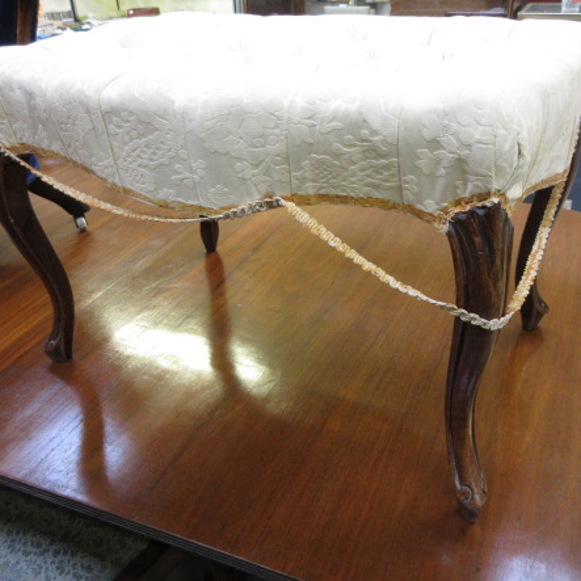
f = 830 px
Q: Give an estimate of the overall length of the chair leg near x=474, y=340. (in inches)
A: 11.4 inches
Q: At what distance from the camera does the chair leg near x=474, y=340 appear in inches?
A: 31.9 inches
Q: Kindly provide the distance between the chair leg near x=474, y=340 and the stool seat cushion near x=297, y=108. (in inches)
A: 11.1 inches
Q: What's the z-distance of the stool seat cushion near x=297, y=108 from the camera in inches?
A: 30.4 inches
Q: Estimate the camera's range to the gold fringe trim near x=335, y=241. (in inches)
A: 33.2 inches
